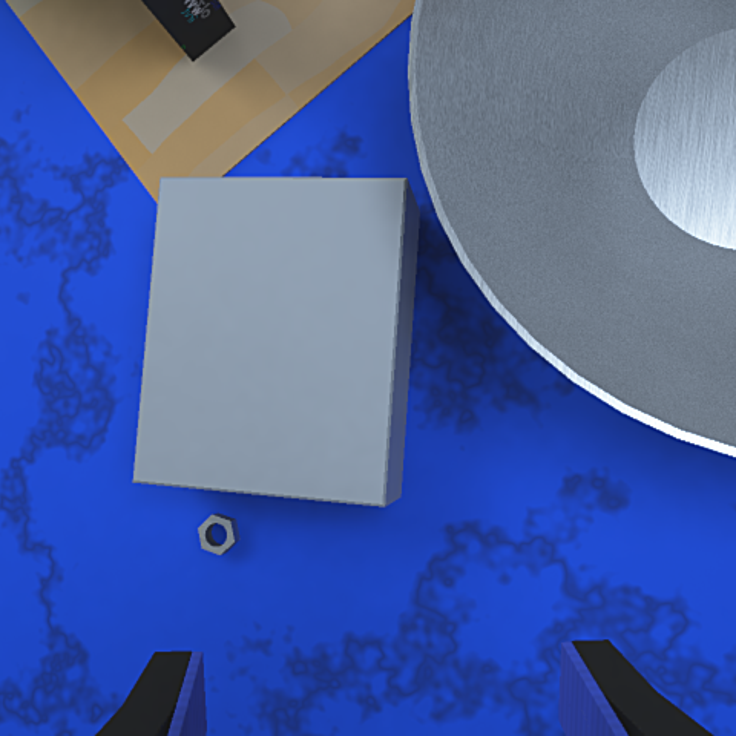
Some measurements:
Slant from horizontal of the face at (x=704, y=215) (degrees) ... 0°
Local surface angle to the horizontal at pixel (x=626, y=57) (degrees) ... 44°
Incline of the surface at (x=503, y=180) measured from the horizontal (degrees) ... 46°
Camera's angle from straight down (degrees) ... 11°
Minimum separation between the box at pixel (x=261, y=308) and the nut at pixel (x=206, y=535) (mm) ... 12 mm
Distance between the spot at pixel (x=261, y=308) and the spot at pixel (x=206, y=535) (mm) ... 90 mm
